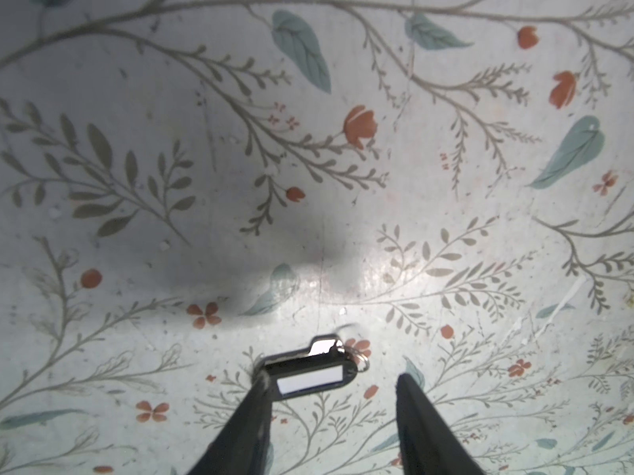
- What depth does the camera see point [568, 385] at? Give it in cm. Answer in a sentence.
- The z-distance from the camera to point [568, 385] is 16.3 centimetres.
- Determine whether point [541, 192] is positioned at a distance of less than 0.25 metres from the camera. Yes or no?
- Yes.
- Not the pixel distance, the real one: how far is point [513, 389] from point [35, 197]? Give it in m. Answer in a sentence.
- The distance from point [513, 389] to point [35, 197] is 0.238 metres.
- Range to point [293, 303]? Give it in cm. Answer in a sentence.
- The z-distance from the camera to point [293, 303] is 11.1 centimetres.
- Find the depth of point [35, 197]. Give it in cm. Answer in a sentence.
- Point [35, 197] sits 8.6 centimetres from the camera.
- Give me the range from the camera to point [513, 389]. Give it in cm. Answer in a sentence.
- From where the picture was taken, point [513, 389] is about 15.6 centimetres away.
